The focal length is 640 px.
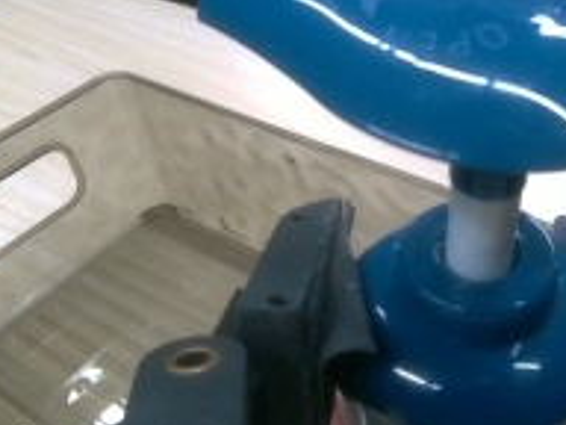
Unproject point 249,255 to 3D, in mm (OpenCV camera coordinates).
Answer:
(-14, 20, 304)

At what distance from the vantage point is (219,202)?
306 millimetres

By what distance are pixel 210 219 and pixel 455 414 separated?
26.1cm

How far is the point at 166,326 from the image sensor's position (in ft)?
0.923

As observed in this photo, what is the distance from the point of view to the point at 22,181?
1.210 feet

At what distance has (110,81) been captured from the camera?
287 millimetres

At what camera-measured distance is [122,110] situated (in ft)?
0.972

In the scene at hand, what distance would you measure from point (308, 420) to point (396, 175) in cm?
16.1

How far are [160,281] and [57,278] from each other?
0.148ft

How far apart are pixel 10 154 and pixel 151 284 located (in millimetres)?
78

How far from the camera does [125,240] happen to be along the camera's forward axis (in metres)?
0.323

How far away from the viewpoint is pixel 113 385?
0.263m

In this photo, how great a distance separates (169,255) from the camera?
313mm

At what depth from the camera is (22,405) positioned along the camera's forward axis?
26.4 cm

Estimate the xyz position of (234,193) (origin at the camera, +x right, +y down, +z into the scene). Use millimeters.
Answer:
(-20, -9, 294)

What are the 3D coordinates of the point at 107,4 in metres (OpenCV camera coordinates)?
(-0.135, -0.165, 0.539)
